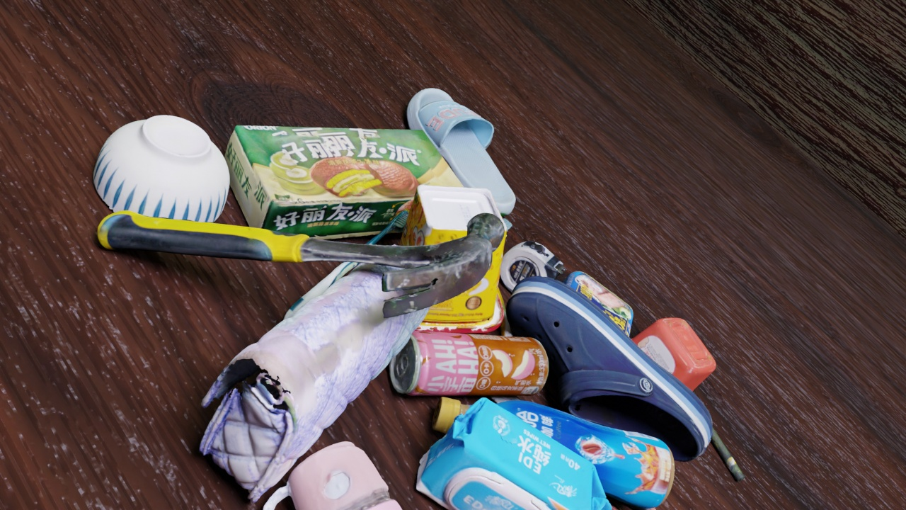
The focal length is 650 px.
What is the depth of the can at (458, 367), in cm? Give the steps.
Edges: (389, 363), (548, 368)
Real size ~ 14.9 cm
Size in the image = sqrt((548 - 389)**2 + (368 - 363)**2) = 159 px
Distance from the camera = focal length * real size / size in the image = 650 * 14.9 / 159 = 60.9 cm
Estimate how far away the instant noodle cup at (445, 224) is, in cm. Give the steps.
Edges: (454, 186), (454, 332)
Real size ~ 14.3 cm
Size in the image = 332 - 186 = 146 px
Distance from the camera = focal length * real size / size in the image = 650 * 14.3 / 146 = 63.7 cm
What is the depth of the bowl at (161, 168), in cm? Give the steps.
Edges: (93, 171), (229, 172)
Real size ~ 12.5 cm
Size in the image = sqrt((229 - 93)**2 + (172 - 171)**2) = 136 px
Distance from the camera = focal length * real size / size in the image = 650 * 12.5 / 136 = 59.7 cm
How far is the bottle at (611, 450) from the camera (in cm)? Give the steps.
Edges: (442, 398), (672, 483)
Real size ~ 22.3 cm
Size in the image = sqrt((672 - 442)**2 + (483 - 398)**2) = 245 px
Distance from the camera = focal length * real size / size in the image = 650 * 22.3 / 245 = 59.2 cm
